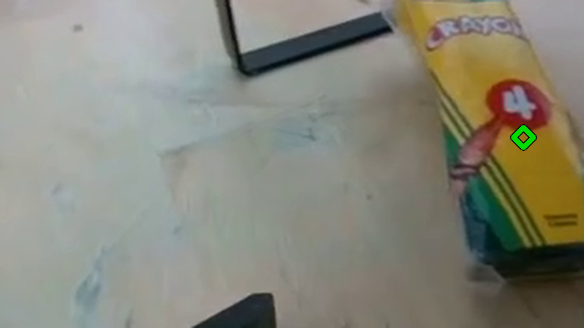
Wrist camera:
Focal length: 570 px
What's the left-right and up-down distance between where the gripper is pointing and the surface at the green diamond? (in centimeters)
2.2 cm right / 2.8 cm up

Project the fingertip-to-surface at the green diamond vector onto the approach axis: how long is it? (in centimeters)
2.9 cm

